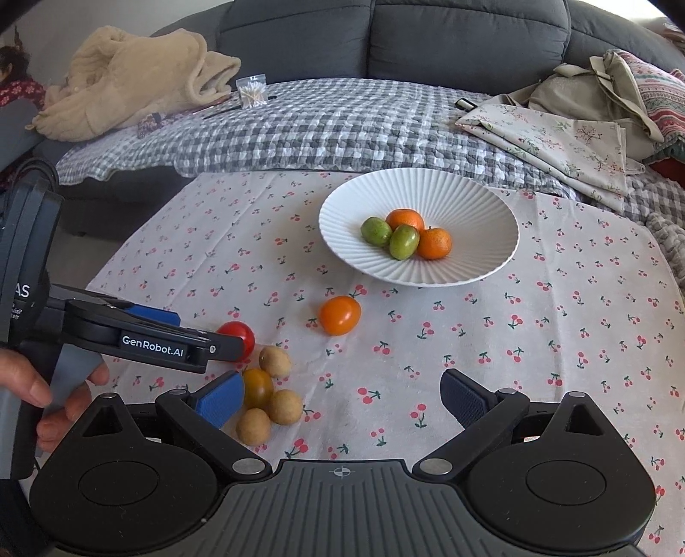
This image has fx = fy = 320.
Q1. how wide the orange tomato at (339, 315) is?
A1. 0.038m

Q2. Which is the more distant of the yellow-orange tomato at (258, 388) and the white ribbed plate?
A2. The white ribbed plate

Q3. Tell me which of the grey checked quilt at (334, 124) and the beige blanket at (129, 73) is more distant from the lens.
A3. The beige blanket

